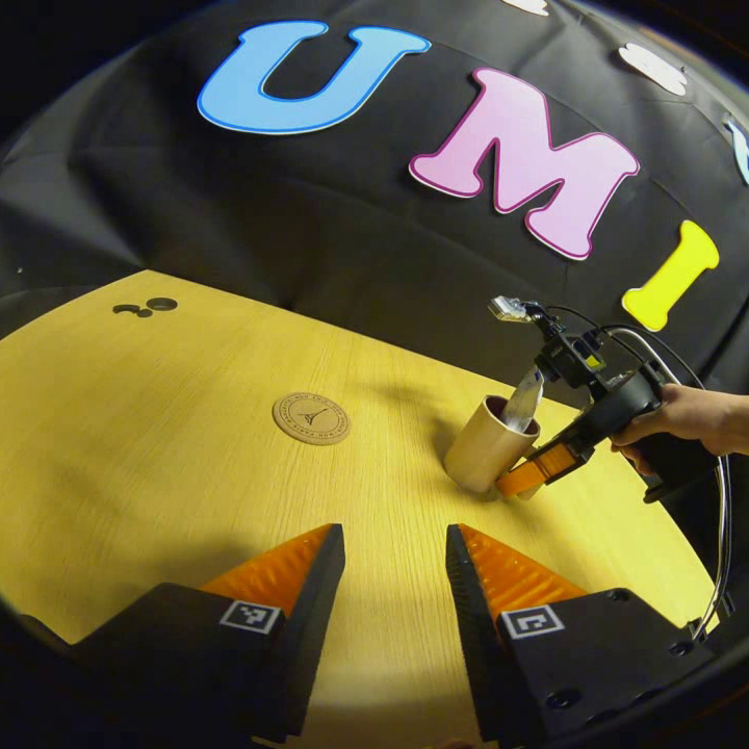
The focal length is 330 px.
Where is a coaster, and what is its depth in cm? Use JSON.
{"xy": [311, 417], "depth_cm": 37.1}
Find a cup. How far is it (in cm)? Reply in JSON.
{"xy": [486, 455], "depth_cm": 35.0}
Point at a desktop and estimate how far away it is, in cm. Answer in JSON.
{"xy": [154, 457], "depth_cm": 21.2}
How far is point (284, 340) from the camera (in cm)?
50.0
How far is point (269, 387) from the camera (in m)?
0.383
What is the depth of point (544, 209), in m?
0.454
